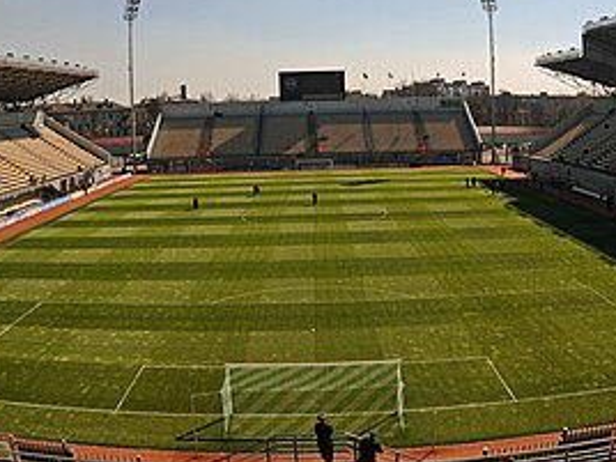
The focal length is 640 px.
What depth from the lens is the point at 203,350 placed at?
76.9 ft

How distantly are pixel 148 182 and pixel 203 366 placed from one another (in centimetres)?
4657

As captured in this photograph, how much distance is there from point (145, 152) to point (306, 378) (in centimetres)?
6303

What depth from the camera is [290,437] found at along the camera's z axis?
18.1m

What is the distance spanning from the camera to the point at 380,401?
1960 centimetres

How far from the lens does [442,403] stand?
1919 cm

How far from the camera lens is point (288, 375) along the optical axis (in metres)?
21.2

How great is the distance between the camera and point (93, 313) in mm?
27542

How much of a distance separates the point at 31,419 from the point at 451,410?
1216 centimetres

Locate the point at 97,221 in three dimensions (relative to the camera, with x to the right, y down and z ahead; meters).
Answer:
(-14.90, -0.76, 46.33)

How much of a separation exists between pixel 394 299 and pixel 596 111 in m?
48.4

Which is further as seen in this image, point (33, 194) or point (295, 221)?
point (33, 194)

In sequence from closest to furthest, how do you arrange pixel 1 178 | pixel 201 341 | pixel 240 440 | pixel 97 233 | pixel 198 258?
pixel 240 440
pixel 201 341
pixel 198 258
pixel 97 233
pixel 1 178

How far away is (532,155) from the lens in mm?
64329

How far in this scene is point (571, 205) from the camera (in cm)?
4758

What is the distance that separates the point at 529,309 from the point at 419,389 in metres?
8.39

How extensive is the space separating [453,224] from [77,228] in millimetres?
25327

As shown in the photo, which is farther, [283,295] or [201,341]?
[283,295]

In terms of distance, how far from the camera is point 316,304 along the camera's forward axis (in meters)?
27.6

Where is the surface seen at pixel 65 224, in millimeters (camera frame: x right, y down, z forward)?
(-17038, -594, 45993)

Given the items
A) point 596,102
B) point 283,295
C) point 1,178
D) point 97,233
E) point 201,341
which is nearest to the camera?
point 201,341

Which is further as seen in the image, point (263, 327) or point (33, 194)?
point (33, 194)

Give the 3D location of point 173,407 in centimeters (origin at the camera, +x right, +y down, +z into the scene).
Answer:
(-396, 521, 1962)
